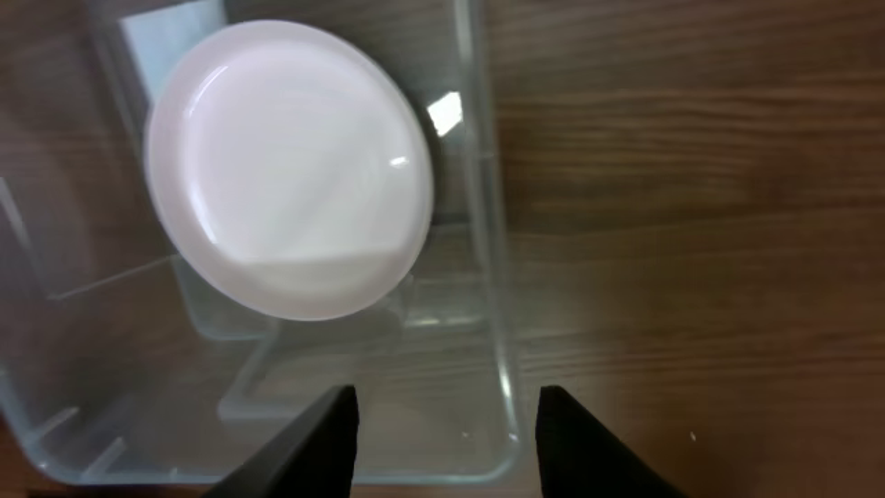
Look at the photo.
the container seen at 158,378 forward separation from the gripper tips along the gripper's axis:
9.6 in
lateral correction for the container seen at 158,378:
Left
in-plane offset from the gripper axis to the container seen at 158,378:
Left: 10.1 in, down: 8.0 in
